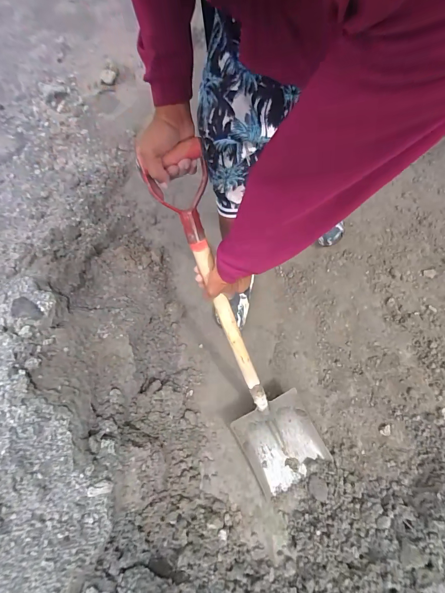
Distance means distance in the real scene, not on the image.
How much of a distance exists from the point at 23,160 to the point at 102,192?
475 mm

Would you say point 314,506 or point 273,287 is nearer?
point 314,506

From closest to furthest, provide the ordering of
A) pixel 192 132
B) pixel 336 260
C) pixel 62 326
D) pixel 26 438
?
pixel 192 132
pixel 26 438
pixel 62 326
pixel 336 260

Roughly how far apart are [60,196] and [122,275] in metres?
0.560

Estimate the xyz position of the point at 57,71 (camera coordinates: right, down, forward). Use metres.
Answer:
(-0.934, -1.273, 1.665)

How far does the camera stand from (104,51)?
5.694 feet

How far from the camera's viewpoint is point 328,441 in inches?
38.20

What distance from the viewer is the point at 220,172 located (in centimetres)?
55.6

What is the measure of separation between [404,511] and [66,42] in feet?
9.117

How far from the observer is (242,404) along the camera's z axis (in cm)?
99.0

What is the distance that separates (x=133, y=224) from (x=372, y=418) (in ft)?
3.870

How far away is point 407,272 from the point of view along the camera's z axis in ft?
3.784

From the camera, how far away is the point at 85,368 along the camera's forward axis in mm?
835

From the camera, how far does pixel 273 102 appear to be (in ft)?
1.623

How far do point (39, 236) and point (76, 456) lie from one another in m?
0.870

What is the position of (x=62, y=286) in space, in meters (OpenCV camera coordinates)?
(-0.529, -0.032, 0.971)

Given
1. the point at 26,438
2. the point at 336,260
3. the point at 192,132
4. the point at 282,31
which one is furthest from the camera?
the point at 336,260

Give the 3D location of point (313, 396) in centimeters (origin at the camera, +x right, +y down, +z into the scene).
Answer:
(31.4, 34.6, 101.6)

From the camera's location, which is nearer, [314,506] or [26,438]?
[26,438]

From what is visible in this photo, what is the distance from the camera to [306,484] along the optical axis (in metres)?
0.936

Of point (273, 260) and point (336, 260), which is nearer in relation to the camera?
point (273, 260)

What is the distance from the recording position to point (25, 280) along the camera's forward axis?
84.6cm

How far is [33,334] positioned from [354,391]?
1.017 meters
